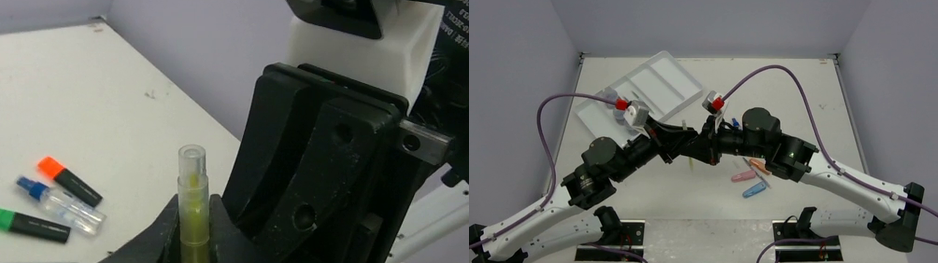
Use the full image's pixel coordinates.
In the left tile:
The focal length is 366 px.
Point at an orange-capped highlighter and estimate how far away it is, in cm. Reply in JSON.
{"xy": [69, 178], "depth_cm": 53.7}
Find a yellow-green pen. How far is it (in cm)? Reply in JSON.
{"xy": [191, 178], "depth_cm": 11.5}
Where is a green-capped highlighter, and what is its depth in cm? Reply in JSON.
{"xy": [26, 224], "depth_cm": 46.1}
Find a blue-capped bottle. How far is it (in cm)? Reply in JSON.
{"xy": [60, 204], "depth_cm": 49.3}
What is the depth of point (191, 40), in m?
0.86
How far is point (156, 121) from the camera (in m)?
0.74
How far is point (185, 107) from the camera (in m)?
0.82
